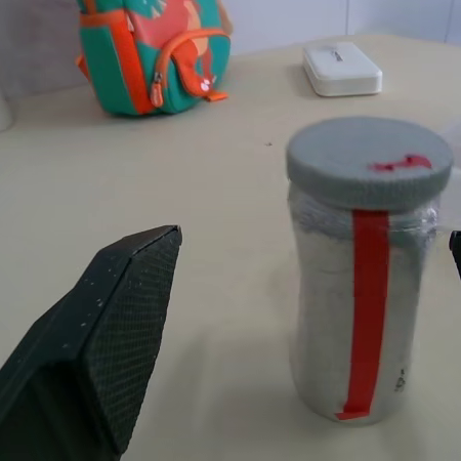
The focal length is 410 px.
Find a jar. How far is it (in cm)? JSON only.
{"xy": [366, 319], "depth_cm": 12.5}
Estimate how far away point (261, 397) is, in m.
0.163
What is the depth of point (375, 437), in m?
0.146
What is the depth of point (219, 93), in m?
0.535
